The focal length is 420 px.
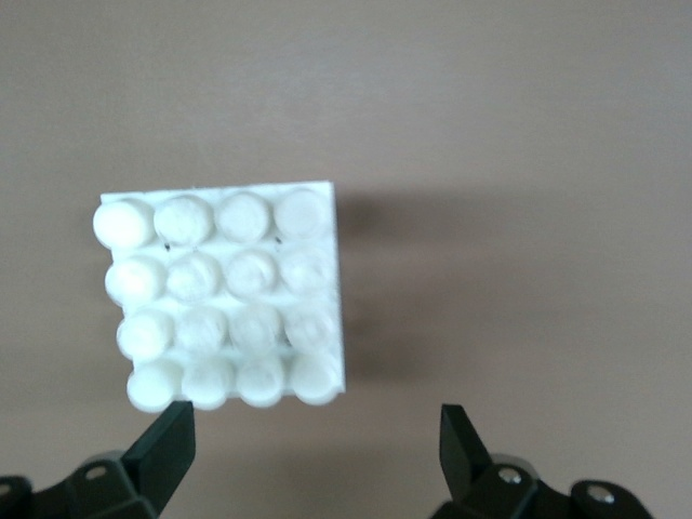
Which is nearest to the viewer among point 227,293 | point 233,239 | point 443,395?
point 233,239

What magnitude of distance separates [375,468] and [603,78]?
0.884 ft

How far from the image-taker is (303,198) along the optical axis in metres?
0.22

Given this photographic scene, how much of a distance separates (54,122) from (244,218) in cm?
11.9

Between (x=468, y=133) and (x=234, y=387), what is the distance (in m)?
0.20

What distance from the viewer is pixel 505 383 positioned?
263mm

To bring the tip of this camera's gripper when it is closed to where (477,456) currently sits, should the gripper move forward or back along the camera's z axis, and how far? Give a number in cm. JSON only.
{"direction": "back", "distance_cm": 4.9}

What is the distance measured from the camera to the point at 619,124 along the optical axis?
226 mm

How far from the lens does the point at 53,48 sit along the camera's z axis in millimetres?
215

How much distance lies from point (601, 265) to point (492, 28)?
0.15 m

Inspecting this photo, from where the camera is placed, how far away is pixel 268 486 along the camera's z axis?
0.919 ft

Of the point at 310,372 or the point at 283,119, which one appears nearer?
the point at 283,119

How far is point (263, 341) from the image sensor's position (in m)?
0.23

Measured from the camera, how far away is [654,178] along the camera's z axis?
233 millimetres

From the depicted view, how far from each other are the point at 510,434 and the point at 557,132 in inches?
7.44

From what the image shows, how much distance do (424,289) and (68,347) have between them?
0.726 ft

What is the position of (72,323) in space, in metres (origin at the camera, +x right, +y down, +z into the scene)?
(-0.168, 0.038, 0.253)

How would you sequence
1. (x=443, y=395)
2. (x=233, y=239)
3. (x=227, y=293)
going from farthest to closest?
(x=443, y=395)
(x=227, y=293)
(x=233, y=239)

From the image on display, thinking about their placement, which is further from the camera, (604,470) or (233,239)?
(604,470)

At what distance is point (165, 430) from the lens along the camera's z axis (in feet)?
0.42

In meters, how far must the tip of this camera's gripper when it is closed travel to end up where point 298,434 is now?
0.12

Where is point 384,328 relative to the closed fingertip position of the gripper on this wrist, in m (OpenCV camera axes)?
(0.032, -0.019, 0.090)

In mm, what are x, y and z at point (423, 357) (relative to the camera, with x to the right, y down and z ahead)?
(46, 59, 258)

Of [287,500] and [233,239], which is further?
[287,500]

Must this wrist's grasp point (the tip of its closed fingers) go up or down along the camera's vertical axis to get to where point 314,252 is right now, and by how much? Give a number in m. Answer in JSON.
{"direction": "up", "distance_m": 0.064}

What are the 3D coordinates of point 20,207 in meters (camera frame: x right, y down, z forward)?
(-0.187, -0.031, 0.235)

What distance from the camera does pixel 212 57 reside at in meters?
0.22
